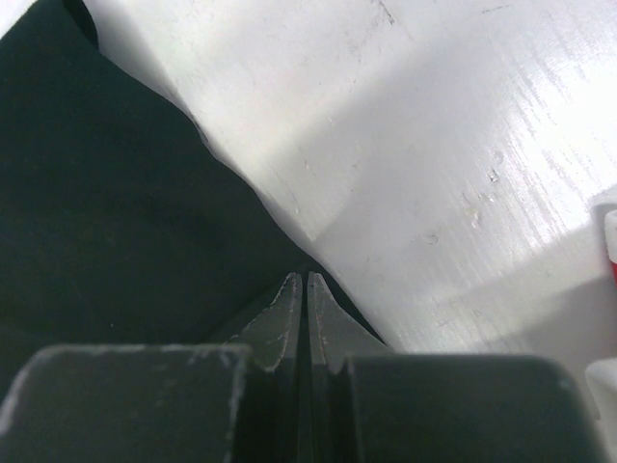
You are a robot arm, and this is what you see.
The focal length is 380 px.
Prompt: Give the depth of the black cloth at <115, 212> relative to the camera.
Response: 18.8 cm.

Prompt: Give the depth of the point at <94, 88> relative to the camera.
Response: 15.9 cm.

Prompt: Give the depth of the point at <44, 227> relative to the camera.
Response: 20.4 cm.

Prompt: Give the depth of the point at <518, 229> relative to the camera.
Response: 12.9 cm.

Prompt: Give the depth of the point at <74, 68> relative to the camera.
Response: 15.7 cm.

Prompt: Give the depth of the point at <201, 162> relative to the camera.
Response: 16.5 cm.

